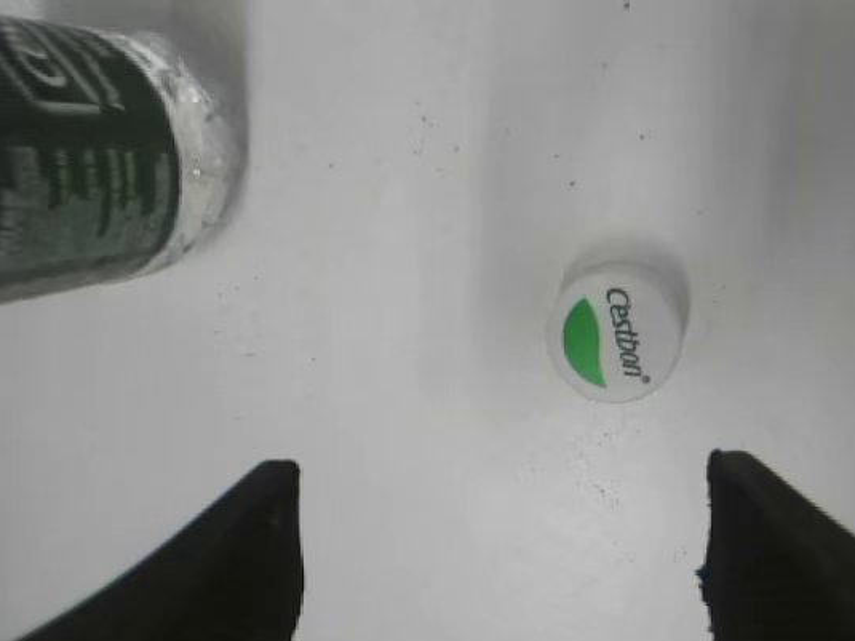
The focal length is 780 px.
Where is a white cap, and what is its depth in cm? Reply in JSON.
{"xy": [616, 328], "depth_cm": 17.2}
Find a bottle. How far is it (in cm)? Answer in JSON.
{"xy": [119, 155], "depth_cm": 15.7}
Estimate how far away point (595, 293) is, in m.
0.172
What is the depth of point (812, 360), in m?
0.179
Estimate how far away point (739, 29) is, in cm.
16.5
